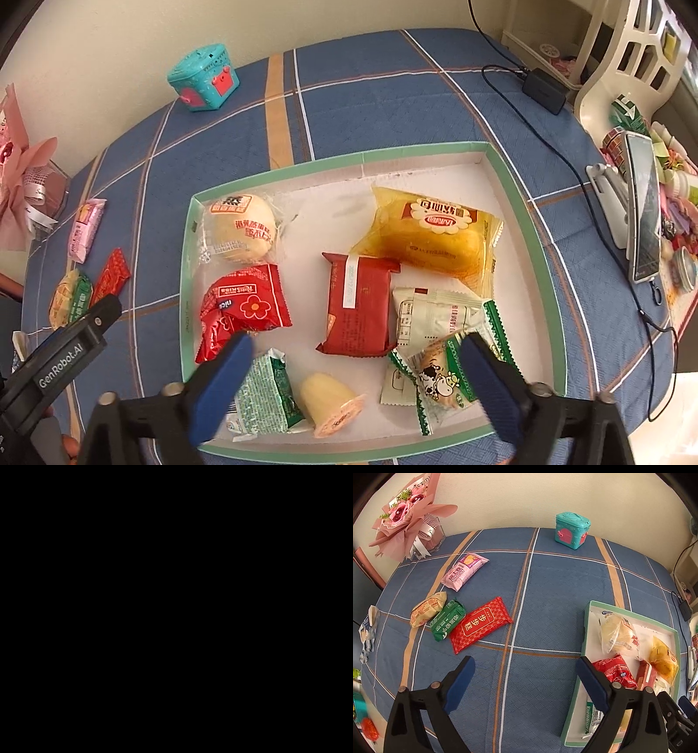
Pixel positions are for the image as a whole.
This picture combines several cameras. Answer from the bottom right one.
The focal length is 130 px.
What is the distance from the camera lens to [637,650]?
143 mm

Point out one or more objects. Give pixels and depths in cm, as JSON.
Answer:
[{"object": "dark green packet", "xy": [448, 620], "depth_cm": 19.4}, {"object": "tan-yellow packet", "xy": [428, 609], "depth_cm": 21.1}, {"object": "pink packet", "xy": [465, 571], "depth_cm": 24.6}, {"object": "blue plaid-clothed table", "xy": [558, 585], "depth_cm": 24.7}]

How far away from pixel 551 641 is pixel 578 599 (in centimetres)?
9.8

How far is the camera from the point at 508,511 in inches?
13.37

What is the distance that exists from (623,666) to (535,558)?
0.275 meters

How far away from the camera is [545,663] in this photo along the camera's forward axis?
19.1 centimetres

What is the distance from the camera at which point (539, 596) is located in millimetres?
240

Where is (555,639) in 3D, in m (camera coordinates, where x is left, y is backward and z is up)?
(-0.049, -0.206, -0.029)

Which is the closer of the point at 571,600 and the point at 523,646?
the point at 523,646

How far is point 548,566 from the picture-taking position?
0.269 meters

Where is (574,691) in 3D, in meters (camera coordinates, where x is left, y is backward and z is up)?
(-0.072, -0.162, -0.100)

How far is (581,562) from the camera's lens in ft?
0.895

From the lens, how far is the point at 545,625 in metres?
0.216

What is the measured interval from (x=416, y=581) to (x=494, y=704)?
0.400 m

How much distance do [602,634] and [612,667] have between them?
0.050 meters

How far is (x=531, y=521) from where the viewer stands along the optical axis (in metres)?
0.368

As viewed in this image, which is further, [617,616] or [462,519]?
[462,519]

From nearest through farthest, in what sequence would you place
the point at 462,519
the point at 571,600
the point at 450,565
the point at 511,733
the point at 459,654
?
the point at 511,733
the point at 459,654
the point at 571,600
the point at 450,565
the point at 462,519
